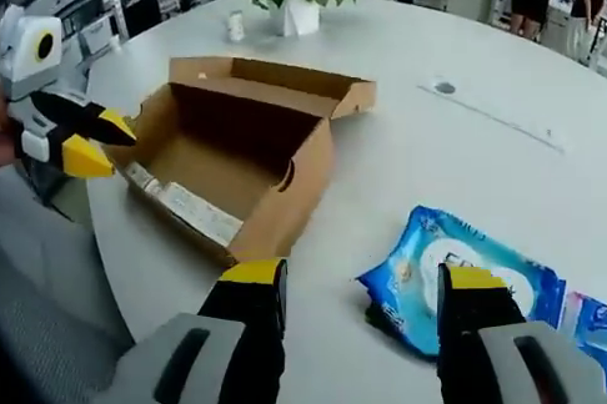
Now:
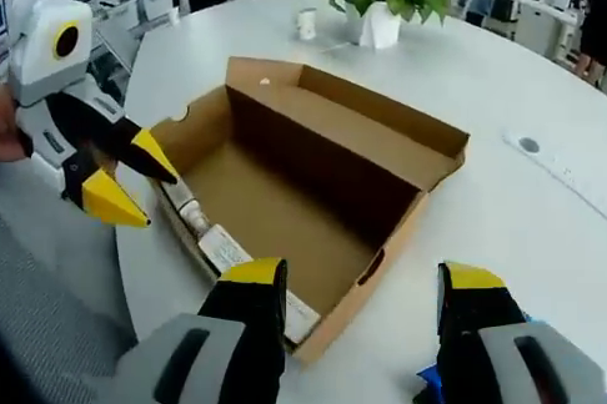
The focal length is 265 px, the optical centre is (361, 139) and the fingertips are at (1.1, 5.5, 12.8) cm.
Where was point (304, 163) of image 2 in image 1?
[238, 130]
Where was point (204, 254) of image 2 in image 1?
[164, 206]
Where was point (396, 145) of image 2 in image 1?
[313, 102]
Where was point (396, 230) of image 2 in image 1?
[303, 145]
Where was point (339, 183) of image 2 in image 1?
[266, 137]
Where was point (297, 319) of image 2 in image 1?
[225, 229]
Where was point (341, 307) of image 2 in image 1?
[263, 212]
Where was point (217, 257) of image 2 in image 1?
[174, 203]
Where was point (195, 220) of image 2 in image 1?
[157, 192]
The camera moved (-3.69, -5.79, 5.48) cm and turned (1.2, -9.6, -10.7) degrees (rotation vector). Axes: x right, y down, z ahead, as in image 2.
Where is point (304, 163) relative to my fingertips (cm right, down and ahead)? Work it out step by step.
Same point in image 1: (238, 130)
Lens distortion: too large to triangulate
Depth ≈ 29.2 cm
Right of the camera ≈ -6.5 cm
Down from the camera ≈ 2.7 cm
From the fingertips = (right, down, depth) - fingertips = (-6.5, 2.7, 29.2) - (1.1, 5.5, 12.8) = (-7.6, -2.8, 16.4) cm
Between the fingers? no
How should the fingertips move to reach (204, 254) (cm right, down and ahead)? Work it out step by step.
Same point in image 1: (164, 206)
Lens distortion: too large to triangulate
Depth ≈ 17.4 cm
Right of the camera ≈ -12.9 cm
Down from the camera ≈ 9.5 cm
From the fingertips = (right, down, depth) - fingertips = (-12.9, 9.5, 17.4) - (1.1, 5.5, 12.8) = (-14.0, 4.0, 4.6) cm
Between the fingers? no
